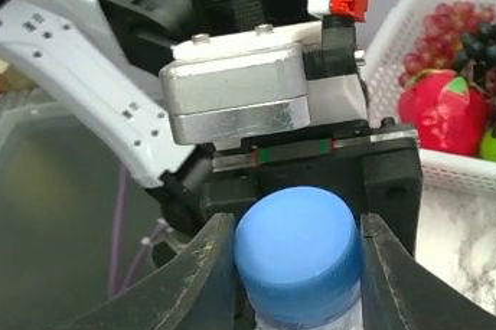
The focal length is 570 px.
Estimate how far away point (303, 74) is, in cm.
16.3
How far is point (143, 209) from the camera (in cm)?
71.8
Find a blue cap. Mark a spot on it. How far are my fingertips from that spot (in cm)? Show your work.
Where the fingertips would meet: pixel (300, 227), depth: about 14.9 cm
Blue cap: pixel (296, 244), depth: about 13.2 cm
Forward = object depth - fingertip depth = 13.2 - 14.9 = -1.7 cm
Right of the fingertips: about 0.0 cm
Down from the fingertips: about 0.2 cm
Straight-line distance = sqrt(forward^2 + right^2 + down^2) = sqrt((-1.7)^2 + 0.0^2 + 0.2^2) = 1.7 cm
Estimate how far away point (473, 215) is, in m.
0.575
